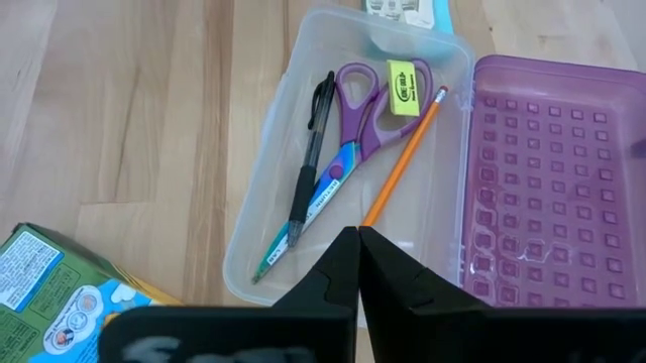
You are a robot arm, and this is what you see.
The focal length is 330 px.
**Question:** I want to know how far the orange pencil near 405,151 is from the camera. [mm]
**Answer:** 237 millimeters.

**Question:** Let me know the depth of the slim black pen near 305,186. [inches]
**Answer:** 8.6 inches.

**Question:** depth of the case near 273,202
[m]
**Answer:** 0.224 meters.

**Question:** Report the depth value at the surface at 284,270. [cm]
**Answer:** 20.8 centimeters.

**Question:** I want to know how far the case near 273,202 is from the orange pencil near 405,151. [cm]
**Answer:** 10.1 centimeters.

